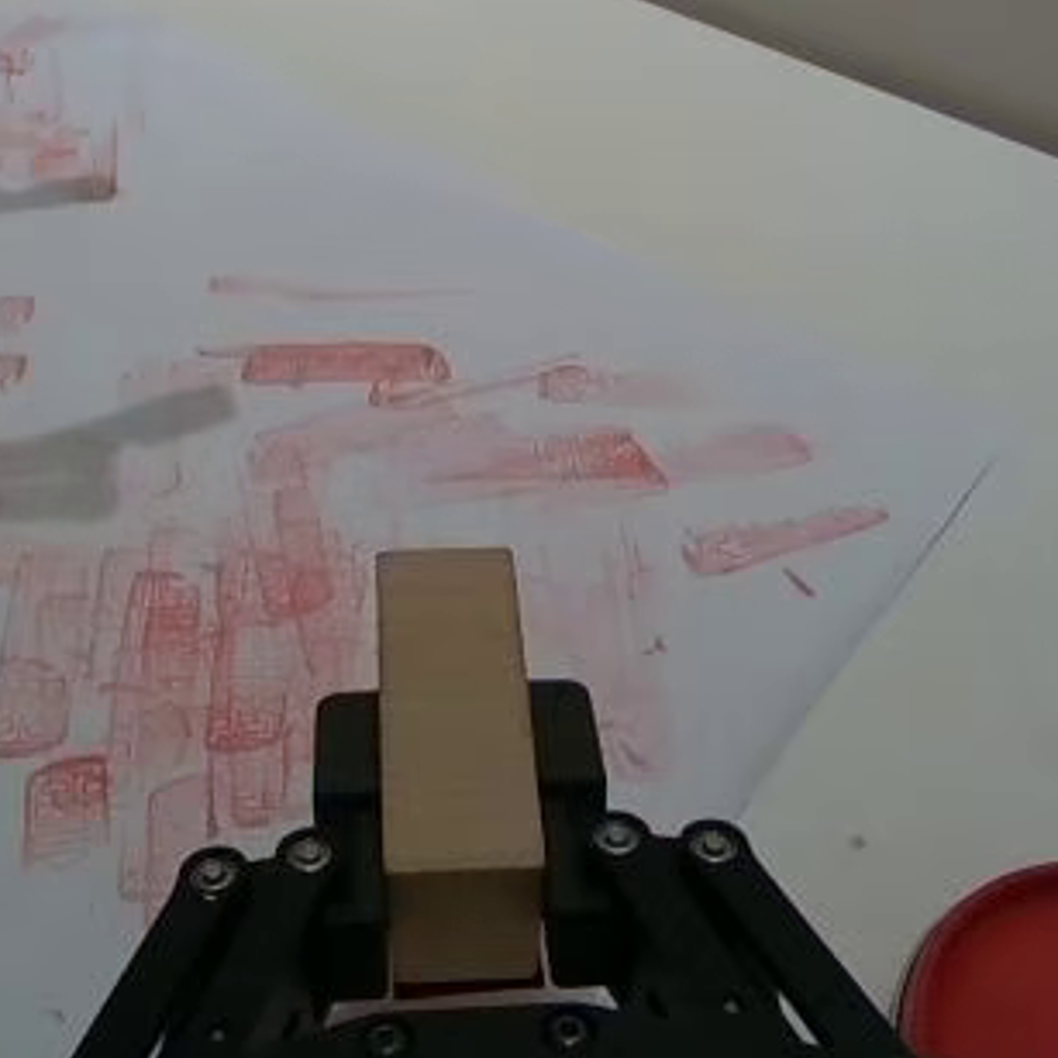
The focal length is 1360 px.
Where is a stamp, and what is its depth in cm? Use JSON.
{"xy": [449, 721], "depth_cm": 15.3}
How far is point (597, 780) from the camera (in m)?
0.151
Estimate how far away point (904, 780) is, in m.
0.214
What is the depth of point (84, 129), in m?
0.346
